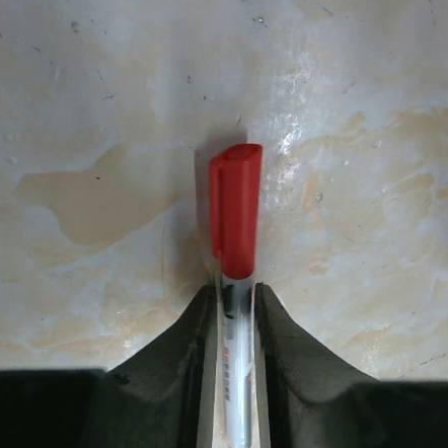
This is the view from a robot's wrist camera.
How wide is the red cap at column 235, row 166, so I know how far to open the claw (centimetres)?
Approximately 1.4 centimetres.
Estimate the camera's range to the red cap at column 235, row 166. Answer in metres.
Approximately 0.119 metres.
